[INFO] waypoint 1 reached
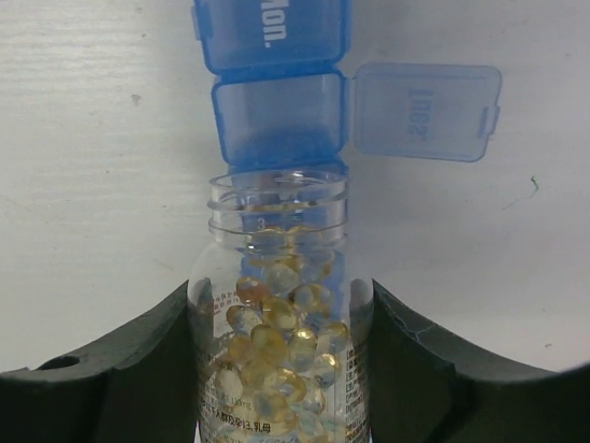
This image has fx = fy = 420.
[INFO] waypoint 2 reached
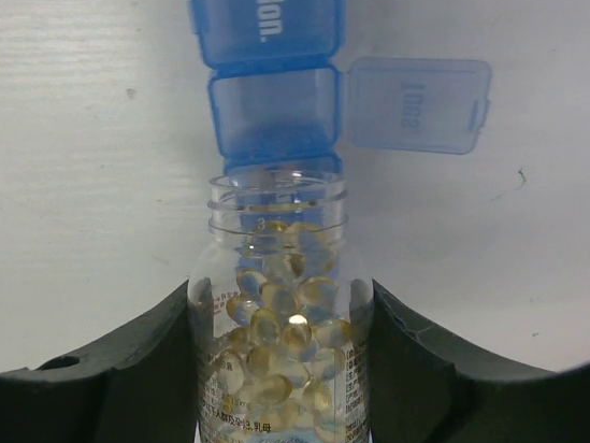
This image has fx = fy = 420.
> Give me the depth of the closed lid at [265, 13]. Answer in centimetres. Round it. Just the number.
11
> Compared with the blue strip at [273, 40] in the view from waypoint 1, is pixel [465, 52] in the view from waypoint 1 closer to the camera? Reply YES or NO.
NO
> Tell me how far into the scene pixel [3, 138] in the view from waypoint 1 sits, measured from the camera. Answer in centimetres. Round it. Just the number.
14
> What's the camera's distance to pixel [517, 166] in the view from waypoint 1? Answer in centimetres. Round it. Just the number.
17
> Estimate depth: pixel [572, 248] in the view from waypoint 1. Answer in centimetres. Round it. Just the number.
20
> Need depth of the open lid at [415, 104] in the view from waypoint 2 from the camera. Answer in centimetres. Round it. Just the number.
12
